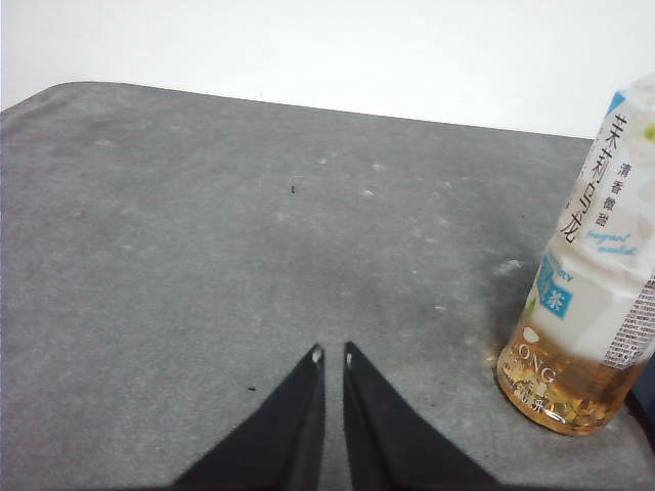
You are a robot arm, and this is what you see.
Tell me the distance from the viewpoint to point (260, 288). roughly 12.9 inches
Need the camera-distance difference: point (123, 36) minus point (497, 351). roughly 13.1 inches
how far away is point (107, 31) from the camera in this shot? roughly 24.9 inches
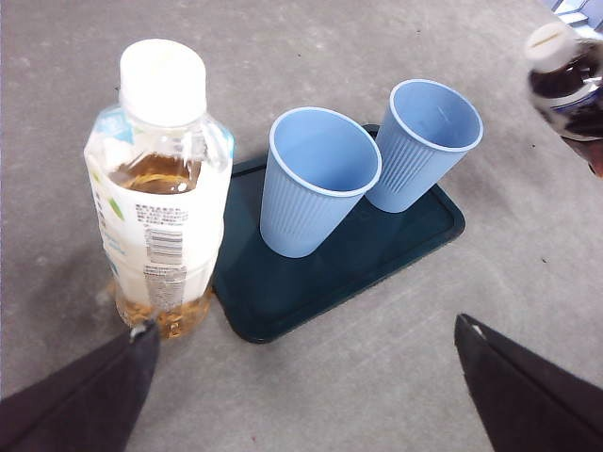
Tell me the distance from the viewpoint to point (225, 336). roughly 12.7 inches
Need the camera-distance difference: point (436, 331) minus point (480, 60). roughly -10.8 inches
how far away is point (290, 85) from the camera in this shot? roughly 19.7 inches
